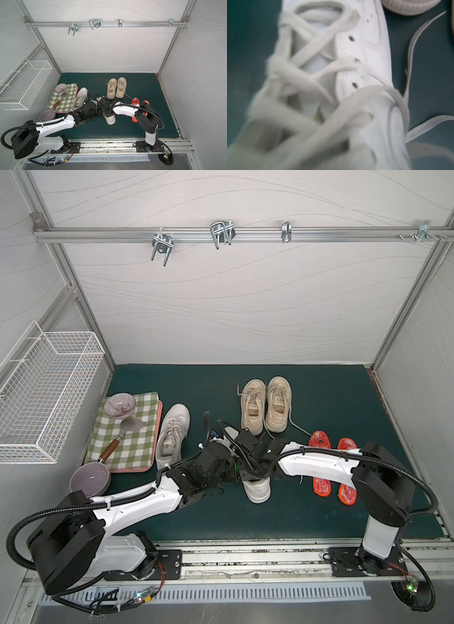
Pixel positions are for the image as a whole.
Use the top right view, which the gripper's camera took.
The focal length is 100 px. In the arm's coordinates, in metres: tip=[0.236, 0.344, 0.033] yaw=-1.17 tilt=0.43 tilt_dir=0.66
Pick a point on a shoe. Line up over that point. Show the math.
Shoe: at (359, 44)
Where the gripper would land: (330, 125)
Error right in the image ≈ 0.024 m
Error up in the image ≈ 0.078 m
Image right, in the arm's axes = (cos(yaw), sin(yaw)) = (cos(-1.17), sin(-1.17)) = (0.390, -0.921)
Image up, in the arm's axes = (-sin(yaw), cos(yaw)) = (0.921, 0.390)
Move = error right * image right + error up * image up = 0.024 * (0.390, -0.921) + 0.078 * (0.921, 0.390) = (0.081, 0.008) m
Goal = tip + move = (0.236, 0.344) + (0.081, 0.008) = (0.317, 0.352) m
Distance to move = sqrt(0.081^2 + 0.008^2) = 0.081 m
Lined up already (within 0.02 m)? 0.081 >= 0.02, so no
